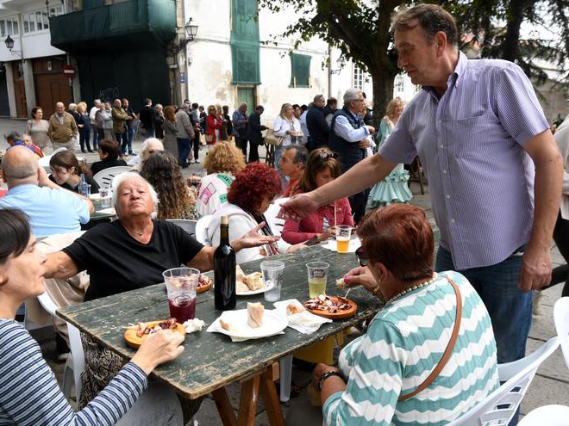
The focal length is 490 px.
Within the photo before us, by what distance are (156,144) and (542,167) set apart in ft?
14.9

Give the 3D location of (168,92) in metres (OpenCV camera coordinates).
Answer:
(-4.80, -5.02, 20.76)

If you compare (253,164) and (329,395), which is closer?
(329,395)

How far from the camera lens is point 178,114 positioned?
13.1m

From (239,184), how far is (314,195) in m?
0.69

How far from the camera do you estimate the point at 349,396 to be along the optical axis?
132 cm

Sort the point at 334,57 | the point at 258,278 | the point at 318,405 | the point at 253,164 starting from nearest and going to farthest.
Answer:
the point at 318,405, the point at 258,278, the point at 253,164, the point at 334,57

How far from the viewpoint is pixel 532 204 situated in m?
2.06

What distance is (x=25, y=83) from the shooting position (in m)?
28.2

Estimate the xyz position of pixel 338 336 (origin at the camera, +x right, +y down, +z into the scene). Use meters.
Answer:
(0.34, 0.78, 3.10)

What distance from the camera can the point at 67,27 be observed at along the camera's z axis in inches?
917

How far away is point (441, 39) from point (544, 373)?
241 centimetres

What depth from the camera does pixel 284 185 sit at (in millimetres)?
6649

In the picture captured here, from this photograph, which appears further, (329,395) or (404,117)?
(404,117)

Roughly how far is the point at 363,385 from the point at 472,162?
1119 mm

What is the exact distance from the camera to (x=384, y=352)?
1.28 meters

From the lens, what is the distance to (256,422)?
277 centimetres

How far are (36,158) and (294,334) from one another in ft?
9.54

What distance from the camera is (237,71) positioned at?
71.3 feet

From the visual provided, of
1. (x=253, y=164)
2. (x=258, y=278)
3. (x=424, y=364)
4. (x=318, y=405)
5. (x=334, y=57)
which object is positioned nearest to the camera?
(x=424, y=364)

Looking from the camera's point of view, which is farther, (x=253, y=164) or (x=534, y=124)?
(x=253, y=164)

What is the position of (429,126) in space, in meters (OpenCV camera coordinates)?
(0.65, -0.39, 2.15)

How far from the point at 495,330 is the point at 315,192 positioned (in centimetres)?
113
